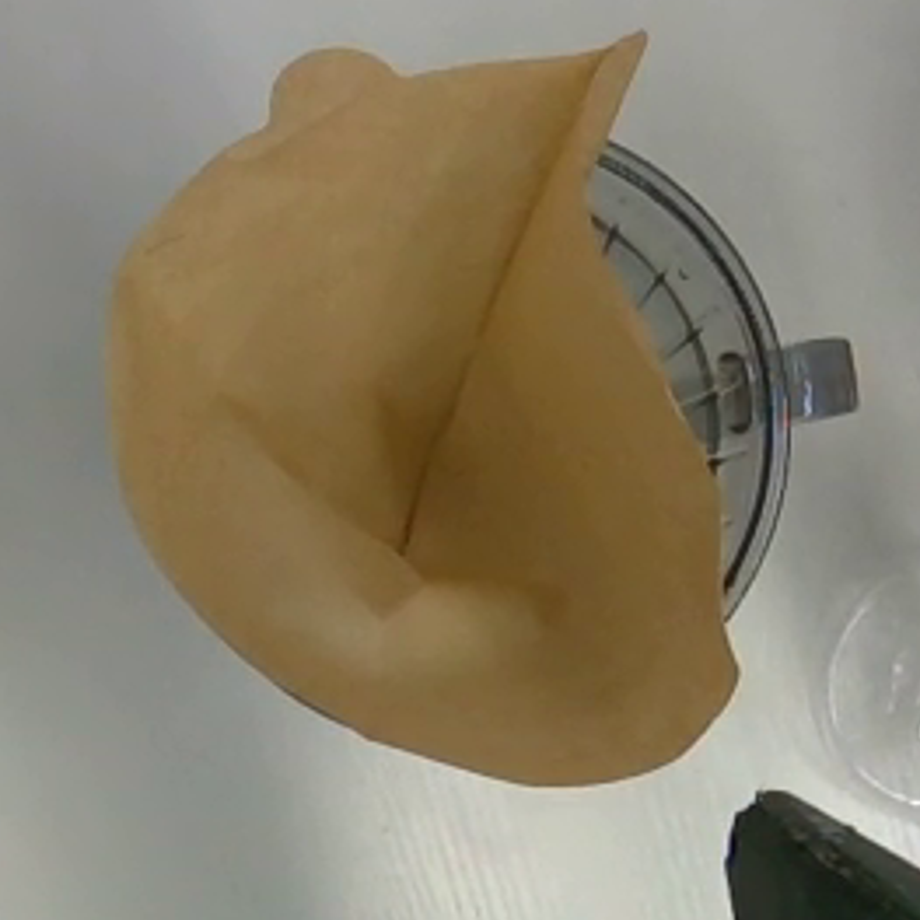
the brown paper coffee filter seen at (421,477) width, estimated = 8 cm.
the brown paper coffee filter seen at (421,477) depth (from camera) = 28 cm.
